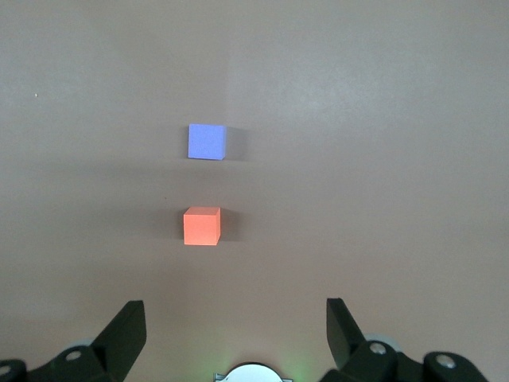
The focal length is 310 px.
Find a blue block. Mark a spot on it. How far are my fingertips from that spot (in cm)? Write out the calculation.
Where the fingertips would meet: pixel (236, 304), depth: about 16.4 cm
Blue block: pixel (207, 138), depth: about 54.5 cm
Forward = object depth - fingertip depth = 54.5 - 16.4 = 38.1 cm
Right of the fingertips: about -7.5 cm
Down from the fingertips: about -15.4 cm
Distance = sqrt(forward^2 + right^2 + down^2) = sqrt(38.1^2 + (-7.5)^2 + (-15.4)^2) = 41.8 cm
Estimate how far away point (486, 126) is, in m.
0.589
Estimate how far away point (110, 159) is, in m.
0.622
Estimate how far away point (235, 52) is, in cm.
57.2
